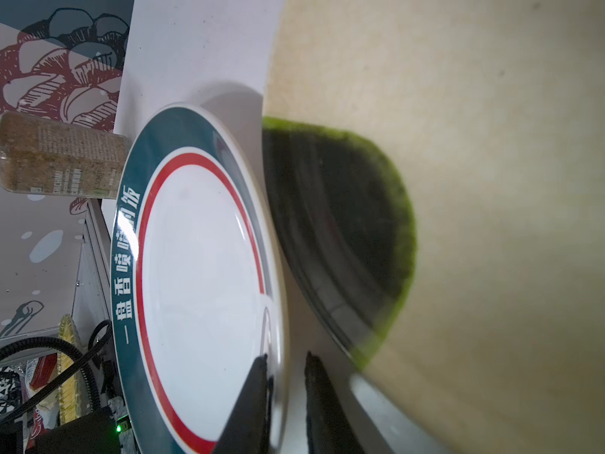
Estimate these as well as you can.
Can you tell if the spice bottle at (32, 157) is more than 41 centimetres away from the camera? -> no
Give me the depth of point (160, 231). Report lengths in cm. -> Its depth is about 17.7 centimetres.
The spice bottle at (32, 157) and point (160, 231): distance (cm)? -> They're about 12.3 centimetres apart.
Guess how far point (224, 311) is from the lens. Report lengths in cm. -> Estimated at 12.4 centimetres.
